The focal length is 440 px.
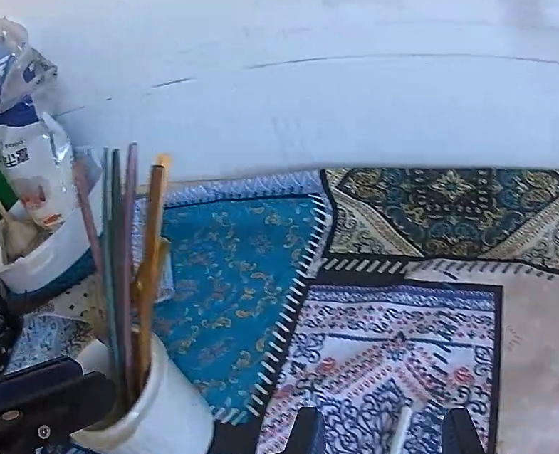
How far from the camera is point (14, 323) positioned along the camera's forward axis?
431 millimetres

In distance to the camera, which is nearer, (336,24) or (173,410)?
(173,410)

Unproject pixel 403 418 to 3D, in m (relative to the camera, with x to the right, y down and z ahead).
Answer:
(0.085, 0.135, 0.279)

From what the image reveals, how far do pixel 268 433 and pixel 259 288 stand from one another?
150mm

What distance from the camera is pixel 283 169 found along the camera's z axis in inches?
18.19

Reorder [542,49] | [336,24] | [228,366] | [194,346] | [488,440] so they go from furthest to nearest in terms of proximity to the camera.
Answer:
[194,346] > [228,366] > [336,24] > [542,49] > [488,440]

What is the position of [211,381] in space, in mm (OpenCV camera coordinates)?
(-61, 128, 358)

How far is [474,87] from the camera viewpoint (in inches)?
12.73

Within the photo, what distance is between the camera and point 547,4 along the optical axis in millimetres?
250

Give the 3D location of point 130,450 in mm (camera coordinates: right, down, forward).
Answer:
(-104, 137, 249)

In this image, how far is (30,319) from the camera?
43.0cm

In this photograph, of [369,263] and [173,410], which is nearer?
[173,410]

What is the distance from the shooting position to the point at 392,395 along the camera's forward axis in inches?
11.78

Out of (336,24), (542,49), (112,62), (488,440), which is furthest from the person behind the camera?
(112,62)

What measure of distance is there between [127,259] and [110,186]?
49 mm

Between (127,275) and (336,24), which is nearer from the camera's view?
(127,275)

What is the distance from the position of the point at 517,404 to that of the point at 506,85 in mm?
251

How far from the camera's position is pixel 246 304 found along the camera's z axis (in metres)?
0.410

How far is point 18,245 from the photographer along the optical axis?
493 millimetres

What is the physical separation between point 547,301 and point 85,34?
1.732 ft

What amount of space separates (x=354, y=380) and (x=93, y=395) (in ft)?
0.709

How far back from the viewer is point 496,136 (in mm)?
343

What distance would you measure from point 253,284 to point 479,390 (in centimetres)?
23.4
